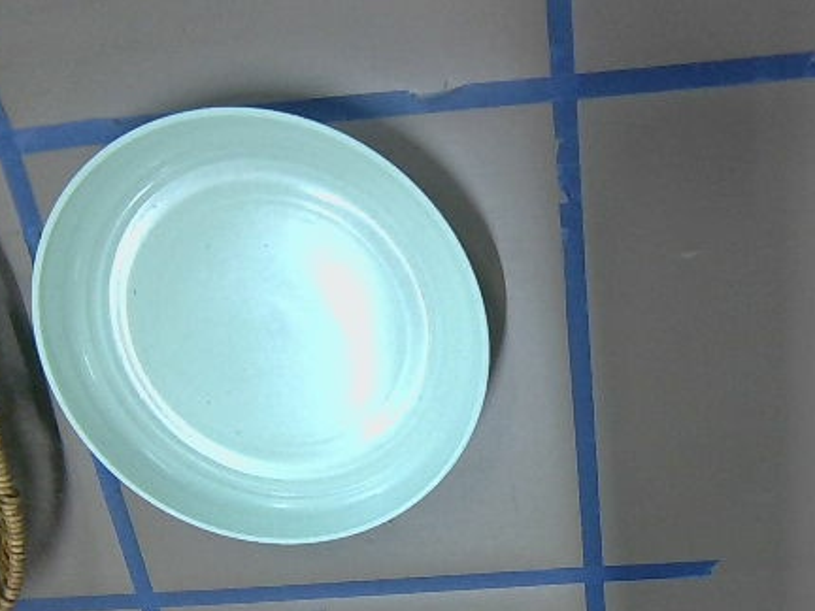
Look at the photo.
### How broad is the plate at pixel 261,315?
19.4 cm

